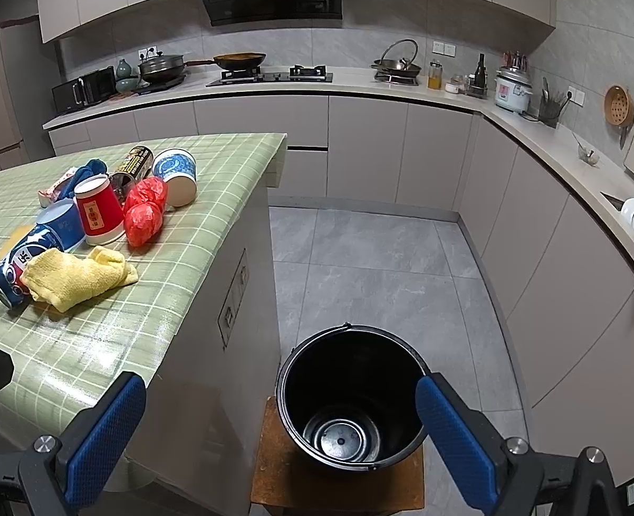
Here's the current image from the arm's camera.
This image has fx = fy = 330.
Out of the dark can at <132, 163> and the crushed blue Pepsi can at <13, 271>, which is closer in?
Options: the dark can | the crushed blue Pepsi can
Answer: the crushed blue Pepsi can
Who's farther from the camera here, the black bucket at <351, 393> or the blue-white cup at <179, 174>?
Options: the black bucket | the blue-white cup
Answer: the black bucket
Which one is less deep in the scene, the point at <160, 315> or the red paper cup at <98, 210>?
Options: the red paper cup at <98, 210> | the point at <160, 315>
Answer: the point at <160, 315>
If I'm looking through this camera, how far away is the red plastic bag at <143, 213>?
Options: 14 inches | 23 inches
Answer: 14 inches
